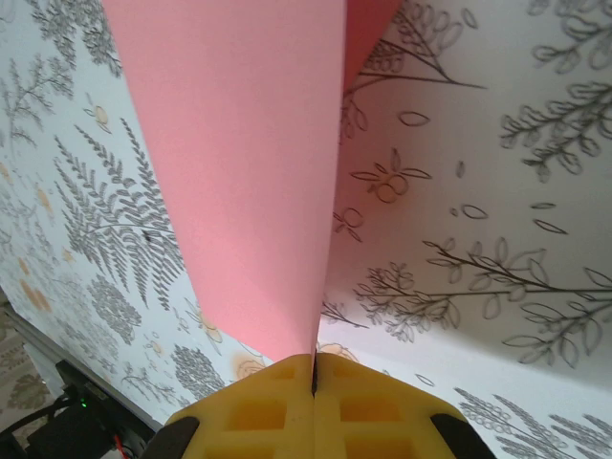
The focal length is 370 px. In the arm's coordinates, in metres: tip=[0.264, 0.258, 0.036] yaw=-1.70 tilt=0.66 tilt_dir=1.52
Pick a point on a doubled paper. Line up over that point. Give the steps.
Doubled paper: pixel (239, 163)
Where the gripper would land: (365, 315)
Offset right in the picture ≈ -0.040 m
Offset up in the picture ≈ 0.042 m
Picture right, in the arm's axes = (cos(yaw), sin(yaw)) = (cos(-1.70), sin(-1.70)) = (-0.129, -0.992)
Picture up, in the arm's axes = (-sin(yaw), cos(yaw)) = (0.992, -0.129)
Move = offset right · picture right + offset up · picture up = -0.040 · (-0.129, -0.992) + 0.042 · (0.992, -0.129) = (0.047, 0.034) m
New position = tip + move = (0.264, 0.258) + (0.047, 0.034) = (0.311, 0.292) m
Length of the move = √(0.047² + 0.034²) = 0.058 m
Lined up to begin with (within 0.02 m)? 0.058 ≥ 0.02, so no
